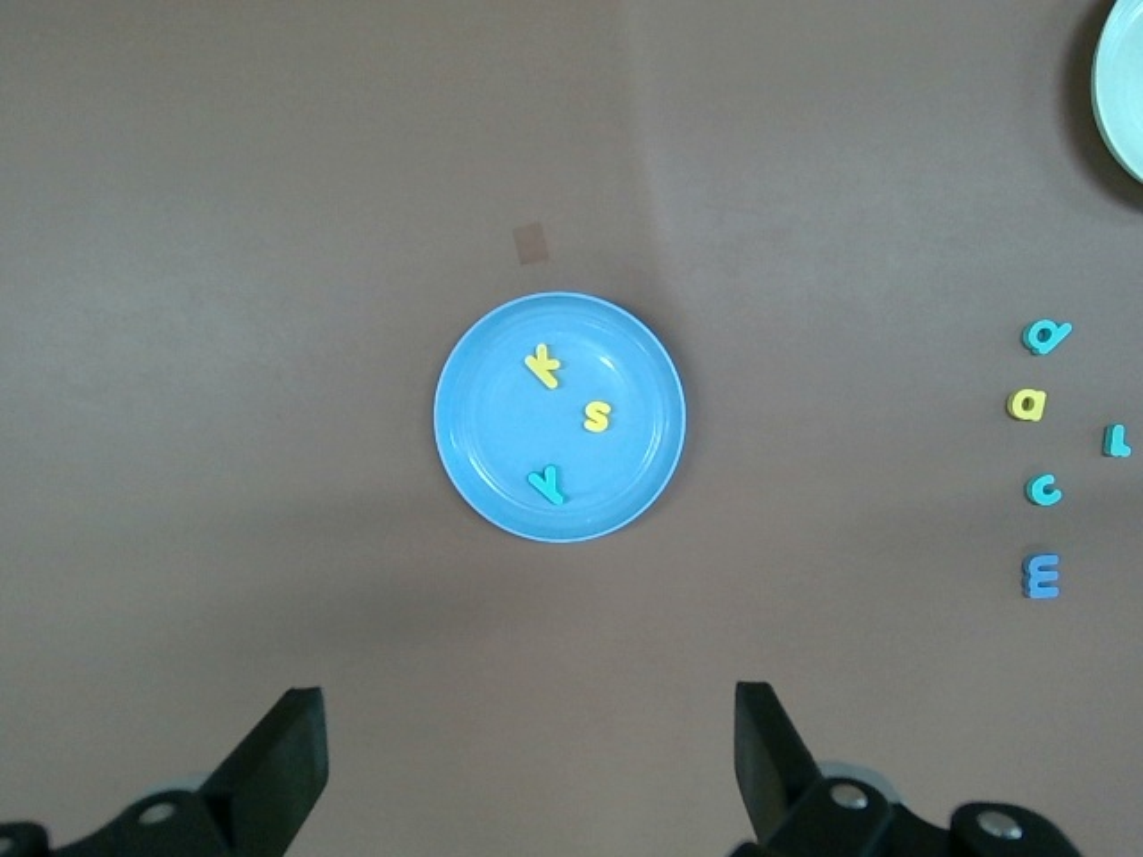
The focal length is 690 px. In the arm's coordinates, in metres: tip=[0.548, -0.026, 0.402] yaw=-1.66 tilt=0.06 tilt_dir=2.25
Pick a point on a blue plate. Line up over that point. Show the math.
Blue plate: pixel (561, 454)
Going straight down, the gripper lands at: (585, 449)
Error right in the image ≈ -0.019 m
Error up in the image ≈ -0.003 m
Image right, in the arm's axes = (cos(yaw), sin(yaw)) = (cos(-1.66), sin(-1.66)) = (-0.089, -0.996)
Image up, in the arm's axes = (-sin(yaw), cos(yaw)) = (0.996, -0.089)
Move = error right * image right + error up * image up = -0.019 * (-0.089, -0.996) + (-0.003) * (0.996, -0.089) = (-0.001, 0.019) m
Target = tip + move = (0.548, -0.026) + (-0.001, 0.019) = (0.547, -0.007) m
Length of the move = sqrt((-0.001)^2 + 0.019^2) = 0.019 m
Lined up before moving (within 0.02 m)? 0.019 < 0.02, so yes
